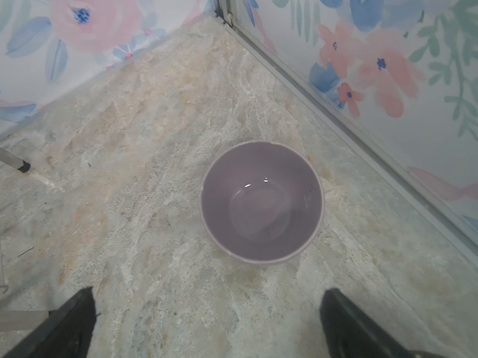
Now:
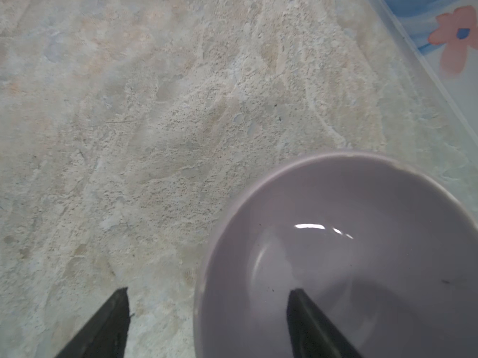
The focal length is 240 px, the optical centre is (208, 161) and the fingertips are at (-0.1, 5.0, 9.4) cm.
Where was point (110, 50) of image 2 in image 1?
[168, 128]
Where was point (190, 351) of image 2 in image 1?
[207, 260]
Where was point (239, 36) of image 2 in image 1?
[227, 114]
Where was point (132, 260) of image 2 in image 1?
[178, 218]
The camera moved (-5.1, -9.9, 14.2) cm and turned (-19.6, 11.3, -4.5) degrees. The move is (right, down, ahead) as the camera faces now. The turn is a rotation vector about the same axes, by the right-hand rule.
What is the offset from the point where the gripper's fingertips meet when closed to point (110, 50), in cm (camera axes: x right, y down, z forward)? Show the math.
In image 1: (168, 128)
Lens distortion: small, but non-square pixels can throw off triangulation
Depth by eye ≈ 16.8 cm
Right of the camera ≈ -6.9 cm
Down from the camera ≈ -7.3 cm
From the fingertips = (right, down, depth) − fingertips = (-6.9, -7.3, 16.8) − (-0.1, 5.0, 9.4) = (-6.8, -12.3, 7.4) cm
Would closing now pinch that exact spot? no
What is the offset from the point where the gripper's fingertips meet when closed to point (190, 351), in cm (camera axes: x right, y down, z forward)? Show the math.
In image 1: (207, 260)
Lens distortion: small
Corrected for the turn = (207, 260) rotated by (19.6, -11.3, 4.5) degrees = (156, 172)
Disparity in y = 172 − 351 = -179 px
Pixels from centre = 172 − 161 = 11 px
Depth = (focal length × move down − pixels from centre × move ahead) ÷ disparity = (240 × (-9.9) − 11 × 14.2) ÷ (-179) = (-2376 − 156.2) ÷ (-179) = -2532.2 ÷ (-179) = 14.1 cm
Right of the camera ≈ -1.1 cm
Down from the camera ≈ 10.5 cm
From the fingertips = (right, down, depth) − fingertips = (-1.1, 10.5, 14.1) − (-0.1, 5.0, 9.4) = (-1.0, 5.5, 4.7) cm
Would closing now pinch that exact spot? no
